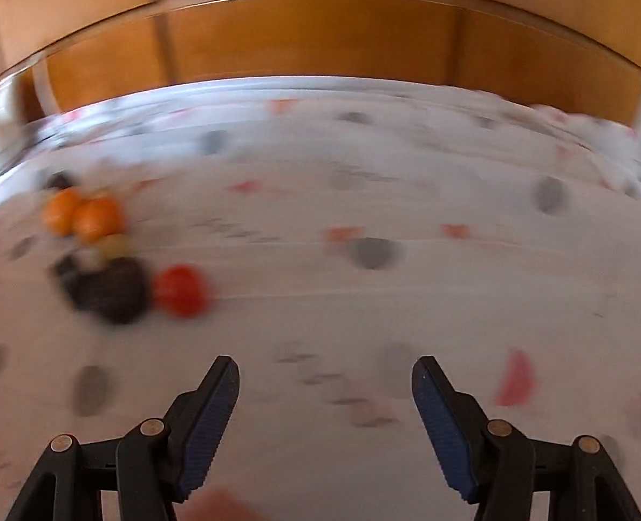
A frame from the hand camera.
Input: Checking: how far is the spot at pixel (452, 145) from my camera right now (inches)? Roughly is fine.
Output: 11 in
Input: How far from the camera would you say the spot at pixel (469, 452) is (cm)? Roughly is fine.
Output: 6 cm
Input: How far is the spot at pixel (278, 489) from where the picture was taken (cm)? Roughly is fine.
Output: 12 cm
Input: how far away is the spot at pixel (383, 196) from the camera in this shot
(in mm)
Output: 255 mm
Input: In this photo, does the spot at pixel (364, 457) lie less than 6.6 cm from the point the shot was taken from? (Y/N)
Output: N
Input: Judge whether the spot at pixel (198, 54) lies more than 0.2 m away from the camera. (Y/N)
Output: Y
